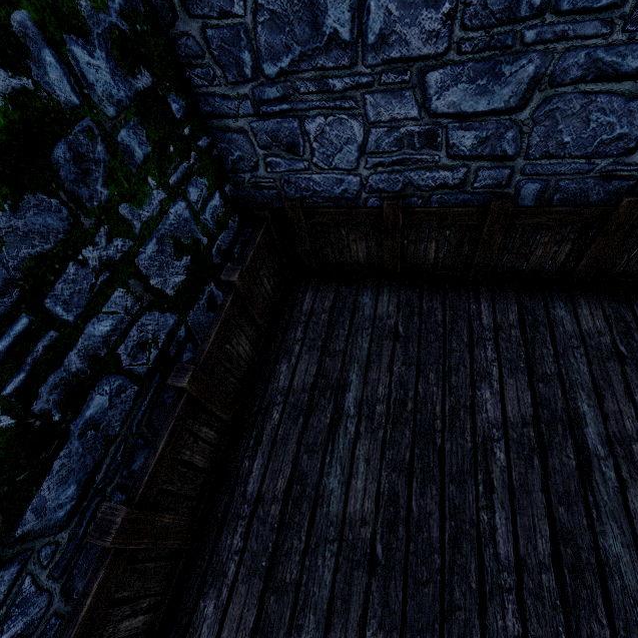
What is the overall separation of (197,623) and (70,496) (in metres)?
1.39

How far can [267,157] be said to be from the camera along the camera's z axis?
118 inches

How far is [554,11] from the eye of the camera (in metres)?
1.85

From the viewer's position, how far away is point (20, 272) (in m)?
1.59

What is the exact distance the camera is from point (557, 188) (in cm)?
265

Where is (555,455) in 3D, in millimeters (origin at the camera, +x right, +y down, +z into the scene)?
(1905, 1097, 2581)

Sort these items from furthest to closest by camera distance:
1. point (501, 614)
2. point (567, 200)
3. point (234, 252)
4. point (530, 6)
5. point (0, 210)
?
1. point (234, 252)
2. point (567, 200)
3. point (501, 614)
4. point (530, 6)
5. point (0, 210)

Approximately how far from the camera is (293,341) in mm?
3653

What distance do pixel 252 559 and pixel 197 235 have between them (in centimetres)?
272

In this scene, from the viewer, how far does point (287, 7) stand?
2088mm

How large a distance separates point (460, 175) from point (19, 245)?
305 centimetres

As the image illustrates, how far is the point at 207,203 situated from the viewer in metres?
2.97

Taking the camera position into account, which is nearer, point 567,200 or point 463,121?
point 463,121

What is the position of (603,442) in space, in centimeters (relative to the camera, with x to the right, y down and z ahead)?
(229, 99, 258)

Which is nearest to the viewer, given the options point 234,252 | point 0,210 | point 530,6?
point 0,210

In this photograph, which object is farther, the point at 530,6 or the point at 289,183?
the point at 289,183

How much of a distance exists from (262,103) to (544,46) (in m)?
1.96

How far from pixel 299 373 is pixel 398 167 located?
7.16 ft

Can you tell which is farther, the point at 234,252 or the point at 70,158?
the point at 234,252

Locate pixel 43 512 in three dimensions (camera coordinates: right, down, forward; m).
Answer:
(-1.54, 1.08, 1.79)

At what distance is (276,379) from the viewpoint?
3410 millimetres

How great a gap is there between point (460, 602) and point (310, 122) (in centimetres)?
373

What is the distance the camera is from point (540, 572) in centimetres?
220
